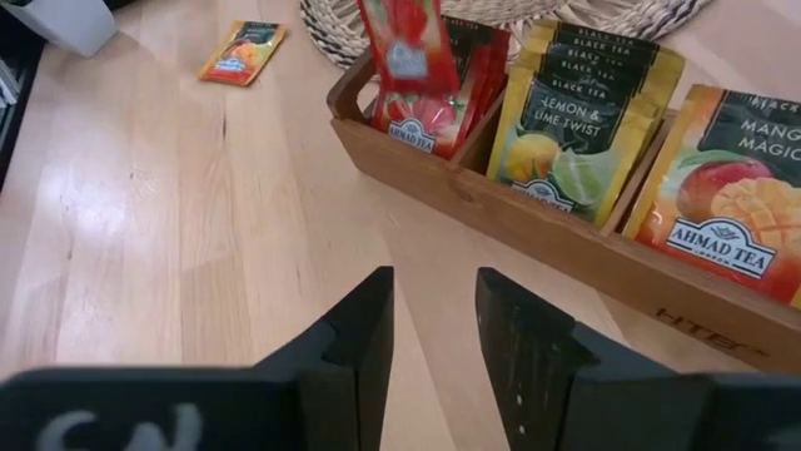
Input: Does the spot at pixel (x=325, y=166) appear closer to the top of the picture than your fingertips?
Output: Yes
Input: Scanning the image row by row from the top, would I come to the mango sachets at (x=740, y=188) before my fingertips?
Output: Yes
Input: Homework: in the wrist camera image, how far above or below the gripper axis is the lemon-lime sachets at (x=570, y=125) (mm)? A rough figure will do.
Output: 33 mm up
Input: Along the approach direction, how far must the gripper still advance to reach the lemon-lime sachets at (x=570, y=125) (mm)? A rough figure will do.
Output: 93 mm
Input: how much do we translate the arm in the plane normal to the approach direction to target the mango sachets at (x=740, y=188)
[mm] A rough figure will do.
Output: 119 mm to the right, 15 mm up
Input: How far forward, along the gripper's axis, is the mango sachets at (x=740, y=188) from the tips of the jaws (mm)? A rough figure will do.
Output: 52 mm
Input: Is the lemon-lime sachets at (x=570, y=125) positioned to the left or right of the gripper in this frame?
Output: Right
